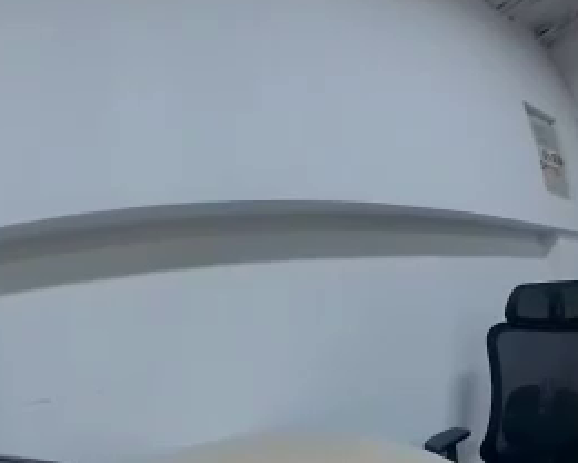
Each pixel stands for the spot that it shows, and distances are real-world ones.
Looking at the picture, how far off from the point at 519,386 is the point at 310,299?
41.43 inches

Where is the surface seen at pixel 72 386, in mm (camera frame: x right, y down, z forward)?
(-771, 507, 939)

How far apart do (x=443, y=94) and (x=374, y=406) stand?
1684 millimetres

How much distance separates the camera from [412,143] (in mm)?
1681

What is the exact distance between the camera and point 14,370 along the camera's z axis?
0.87m

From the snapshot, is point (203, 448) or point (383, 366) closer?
point (203, 448)

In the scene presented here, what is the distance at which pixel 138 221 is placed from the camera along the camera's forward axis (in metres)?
1.17

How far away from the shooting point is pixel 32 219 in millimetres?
941

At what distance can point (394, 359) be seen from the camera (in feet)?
4.97

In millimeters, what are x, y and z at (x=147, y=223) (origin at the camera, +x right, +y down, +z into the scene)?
(-516, -50, 1209)

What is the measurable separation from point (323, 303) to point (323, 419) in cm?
50.4

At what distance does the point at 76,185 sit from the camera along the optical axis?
3.371 feet

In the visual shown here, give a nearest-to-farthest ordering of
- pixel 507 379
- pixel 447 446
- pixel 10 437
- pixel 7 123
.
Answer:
1. pixel 10 437
2. pixel 7 123
3. pixel 447 446
4. pixel 507 379

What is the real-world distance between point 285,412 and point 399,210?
3.417ft

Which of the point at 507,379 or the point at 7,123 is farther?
the point at 507,379

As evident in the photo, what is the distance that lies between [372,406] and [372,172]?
1035 millimetres

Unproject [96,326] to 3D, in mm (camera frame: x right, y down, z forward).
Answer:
(-687, 304, 1042)

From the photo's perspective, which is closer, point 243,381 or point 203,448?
point 203,448

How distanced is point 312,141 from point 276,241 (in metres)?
0.43

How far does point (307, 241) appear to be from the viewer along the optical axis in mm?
1478

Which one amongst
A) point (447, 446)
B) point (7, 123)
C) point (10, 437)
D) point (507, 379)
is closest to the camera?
point (10, 437)

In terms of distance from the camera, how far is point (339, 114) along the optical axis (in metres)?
1.54

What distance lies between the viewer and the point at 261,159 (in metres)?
1.32
